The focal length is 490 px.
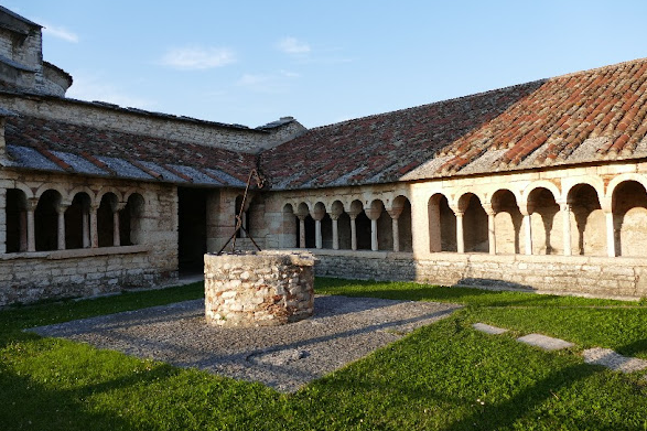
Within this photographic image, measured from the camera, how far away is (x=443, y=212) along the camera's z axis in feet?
44.0

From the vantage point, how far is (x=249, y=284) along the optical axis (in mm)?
7324

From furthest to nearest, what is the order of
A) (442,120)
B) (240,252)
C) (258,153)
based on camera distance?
1. (258,153)
2. (442,120)
3. (240,252)

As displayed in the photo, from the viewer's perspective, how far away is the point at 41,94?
13.0 metres

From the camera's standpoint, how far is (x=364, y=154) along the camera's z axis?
14.3 m

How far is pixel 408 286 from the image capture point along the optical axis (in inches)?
443

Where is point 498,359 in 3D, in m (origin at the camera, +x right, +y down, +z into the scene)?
(1.91, 1.57, 5.31)

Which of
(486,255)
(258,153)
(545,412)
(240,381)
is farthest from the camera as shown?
(258,153)

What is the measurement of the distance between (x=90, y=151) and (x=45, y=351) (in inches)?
274

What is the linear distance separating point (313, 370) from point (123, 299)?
21.6 feet

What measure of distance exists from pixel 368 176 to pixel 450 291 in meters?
3.70

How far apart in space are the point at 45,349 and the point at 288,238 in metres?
9.01

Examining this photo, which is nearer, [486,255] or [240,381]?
[240,381]

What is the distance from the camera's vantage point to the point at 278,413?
415 cm

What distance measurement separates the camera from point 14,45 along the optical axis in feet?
56.5

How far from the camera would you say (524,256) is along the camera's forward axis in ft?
33.7

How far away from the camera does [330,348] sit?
6.08 m

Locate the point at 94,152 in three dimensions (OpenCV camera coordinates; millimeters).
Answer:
(-5622, -1541, 11965)

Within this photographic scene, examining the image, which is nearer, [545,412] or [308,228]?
[545,412]

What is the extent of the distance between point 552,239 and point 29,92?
1388 cm

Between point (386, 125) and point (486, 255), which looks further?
point (386, 125)

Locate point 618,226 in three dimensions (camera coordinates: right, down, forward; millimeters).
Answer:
(6389, 238, 10524)

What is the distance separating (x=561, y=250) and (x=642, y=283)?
2.68 m
